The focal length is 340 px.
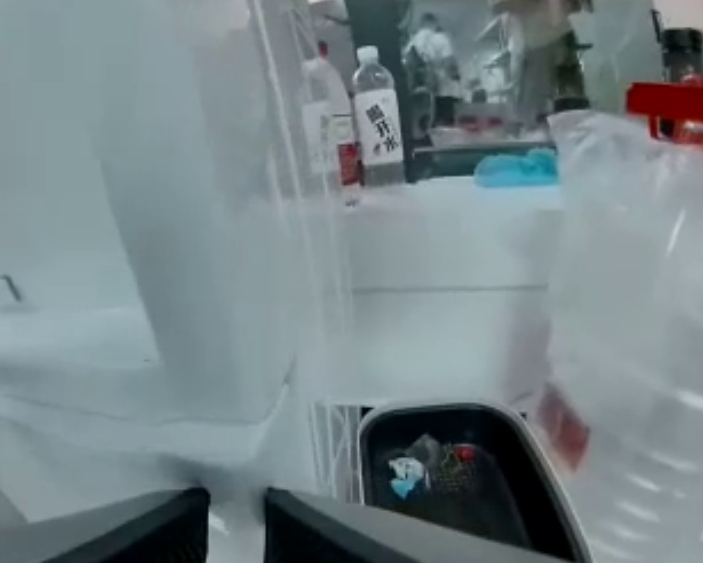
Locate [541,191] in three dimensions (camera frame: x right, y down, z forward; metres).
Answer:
(0.291, -0.138, 0.526)

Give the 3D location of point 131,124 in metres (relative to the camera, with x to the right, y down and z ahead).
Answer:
(-0.053, -0.043, 0.074)

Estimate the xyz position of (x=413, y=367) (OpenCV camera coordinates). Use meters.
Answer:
(0.091, 0.120, 0.496)

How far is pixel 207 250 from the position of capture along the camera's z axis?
0.09 meters

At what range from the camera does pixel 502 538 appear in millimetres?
285

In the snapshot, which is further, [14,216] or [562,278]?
[562,278]

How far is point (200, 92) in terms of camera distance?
0.08m

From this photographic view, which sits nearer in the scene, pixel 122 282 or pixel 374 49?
pixel 122 282

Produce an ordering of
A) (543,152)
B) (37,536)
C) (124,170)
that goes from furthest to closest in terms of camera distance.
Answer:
(543,152), (124,170), (37,536)

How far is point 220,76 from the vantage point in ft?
0.29

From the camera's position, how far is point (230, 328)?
0.09 metres

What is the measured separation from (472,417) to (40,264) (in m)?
0.42

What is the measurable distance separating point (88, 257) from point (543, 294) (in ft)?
1.55

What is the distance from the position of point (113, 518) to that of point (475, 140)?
0.81 metres

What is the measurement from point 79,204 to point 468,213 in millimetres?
410

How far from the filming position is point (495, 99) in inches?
33.96

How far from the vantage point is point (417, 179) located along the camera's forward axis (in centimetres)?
65.5

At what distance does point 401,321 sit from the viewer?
0.48 m

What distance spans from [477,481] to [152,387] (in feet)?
1.23

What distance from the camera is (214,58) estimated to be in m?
0.09

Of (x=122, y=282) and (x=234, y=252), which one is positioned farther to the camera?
(x=122, y=282)

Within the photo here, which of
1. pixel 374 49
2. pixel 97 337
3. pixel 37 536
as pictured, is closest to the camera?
pixel 37 536

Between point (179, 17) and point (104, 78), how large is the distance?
2.7cm
